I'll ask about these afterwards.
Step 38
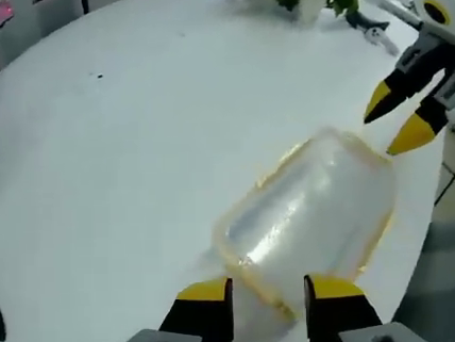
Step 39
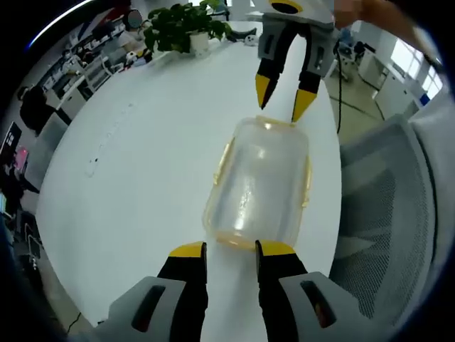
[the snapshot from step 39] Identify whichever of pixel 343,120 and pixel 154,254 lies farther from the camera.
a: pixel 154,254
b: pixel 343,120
b
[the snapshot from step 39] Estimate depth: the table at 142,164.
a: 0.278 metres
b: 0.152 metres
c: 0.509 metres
a
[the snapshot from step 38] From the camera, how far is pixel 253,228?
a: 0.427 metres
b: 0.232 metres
b
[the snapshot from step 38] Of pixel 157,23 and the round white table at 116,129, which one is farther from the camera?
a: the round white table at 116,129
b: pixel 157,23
b
